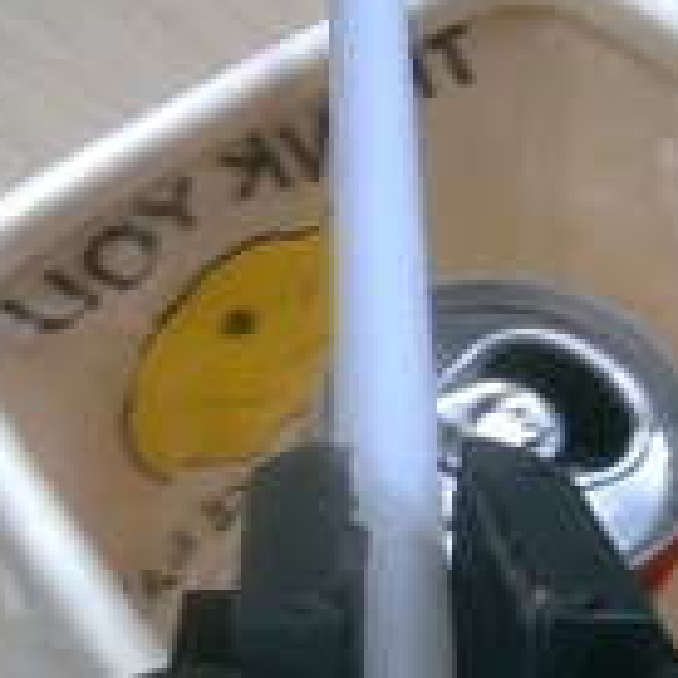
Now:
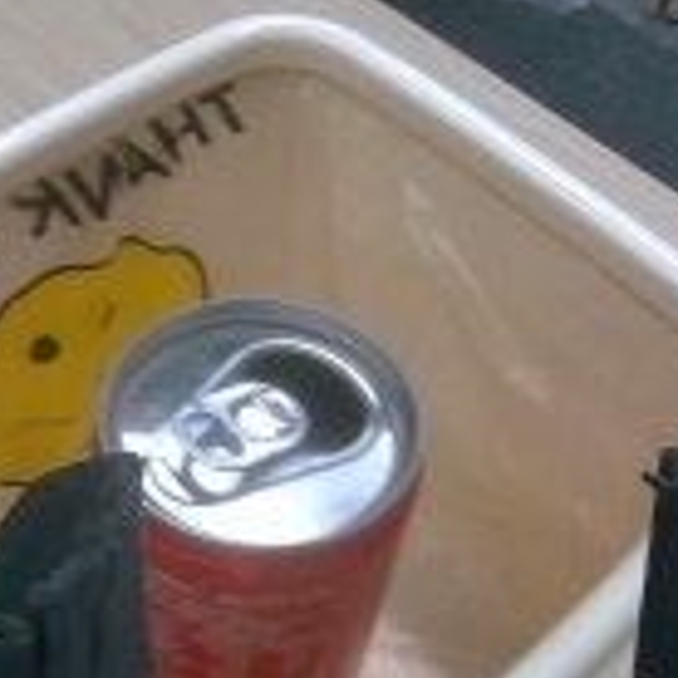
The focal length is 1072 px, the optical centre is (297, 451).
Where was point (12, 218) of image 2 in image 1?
[216, 177]
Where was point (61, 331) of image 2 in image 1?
[258, 304]
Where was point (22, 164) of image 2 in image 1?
[231, 116]
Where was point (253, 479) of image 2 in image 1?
hidden
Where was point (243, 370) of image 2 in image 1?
[482, 365]
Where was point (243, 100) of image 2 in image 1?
[474, 46]
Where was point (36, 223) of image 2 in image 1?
[243, 184]
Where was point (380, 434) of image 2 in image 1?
[652, 449]
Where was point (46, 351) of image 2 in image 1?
[241, 325]
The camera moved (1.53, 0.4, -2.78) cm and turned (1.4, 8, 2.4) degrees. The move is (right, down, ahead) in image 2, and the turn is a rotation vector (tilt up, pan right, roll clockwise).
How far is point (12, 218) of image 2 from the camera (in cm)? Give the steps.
In image 1: (216, 177)
Lens distortion: small
Without the rotation = (216, 177) rotated by (-1.4, -8, -2.4) degrees = (53, 206)
Disparity in x = 53 − 12 = 41 px
Pixels from centre = 53 − 297 = -244 px
Depth = (focal length × move right − pixels from centre × move ahead) ÷ disparity = (1072 × 1.53 − (-244) × (-2.78)) ÷ 41 = (1640.16 − 678.32) ÷ 41 = 961.84 ÷ 41 = 23.5 cm
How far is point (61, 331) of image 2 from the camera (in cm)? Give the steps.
In image 1: (258, 304)
Lens distortion: small
Without the rotation = (258, 304) rotated by (-1.4, -8, -2.4) degrees = (101, 334)
Disparity in x = 101 − 61 = 40 px
Pixels from centre = 101 − 297 = -196 px
Depth = (focal length × move right − pixels from centre × move ahead) ÷ disparity = (1072 × 1.53 − (-196) × (-2.78)) ÷ 40 = (1640.16 − 544.88) ÷ 40 = 1095.28 ÷ 40 = 27.4 cm
